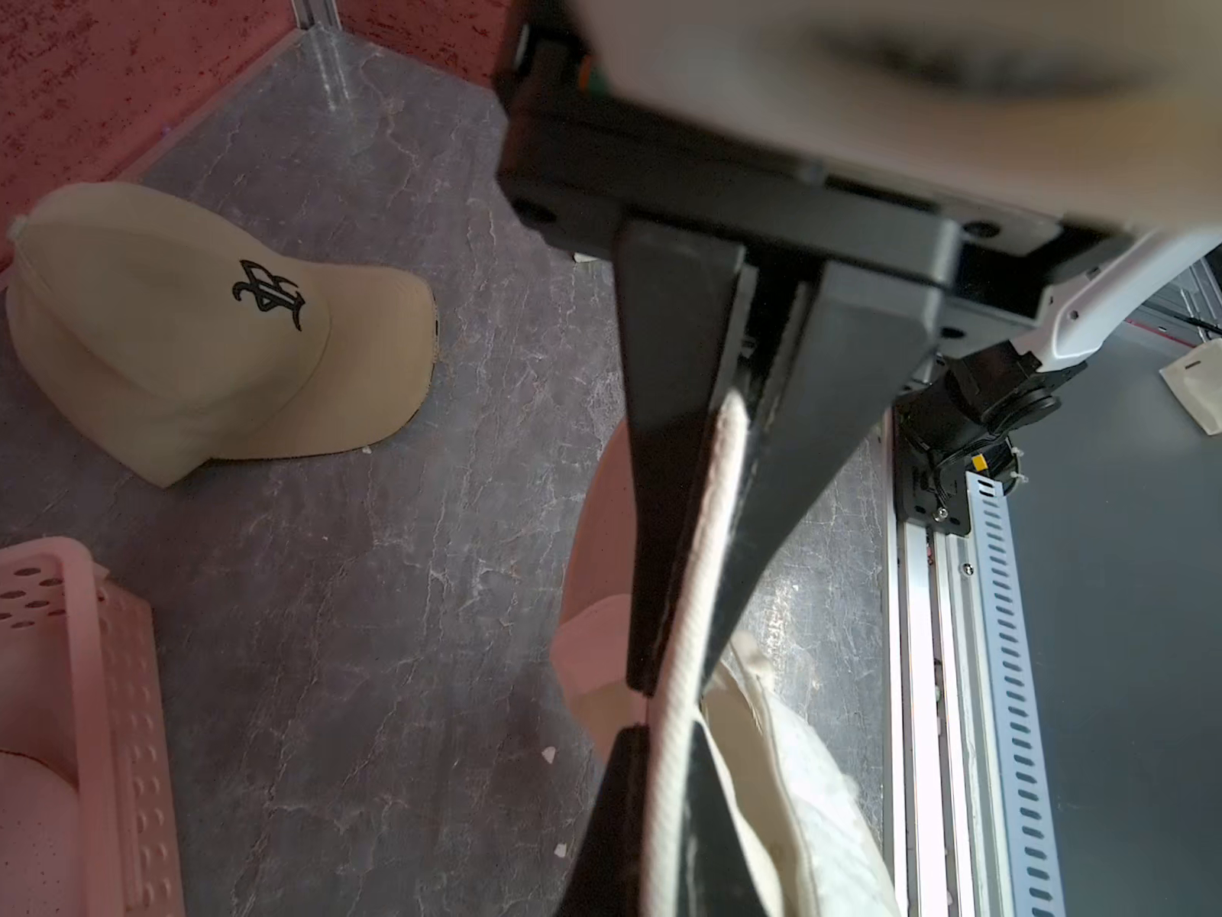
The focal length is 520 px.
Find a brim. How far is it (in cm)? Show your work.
Position in the image: (366, 390)
Edges: (305, 455), (395, 270)
Size in pixels = sqrt((395 - 305)^2 + (455 - 270)^2) = 206 px
Real size: about 16.1 cm
Distance from the camera = focal length * real size / size in pixels = 520 * 16.1 / 206 = 40.6 cm
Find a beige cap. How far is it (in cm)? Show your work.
Position in the image: (202, 348)
Edges: (163, 485), (245, 233)
Size in pixels = sqrt((245 - 163)^2 + (485 - 233)^2) = 265 px
Real size: about 16.9 cm
Distance from the camera = focal length * real size / size in pixels = 520 * 16.9 / 265 = 33.2 cm
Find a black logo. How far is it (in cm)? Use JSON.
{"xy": [263, 284], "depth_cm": 34.4}
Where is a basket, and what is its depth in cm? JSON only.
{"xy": [50, 766], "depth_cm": 26.6}
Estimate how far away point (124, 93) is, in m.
0.451
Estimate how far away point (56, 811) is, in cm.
25.8
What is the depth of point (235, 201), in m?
0.455
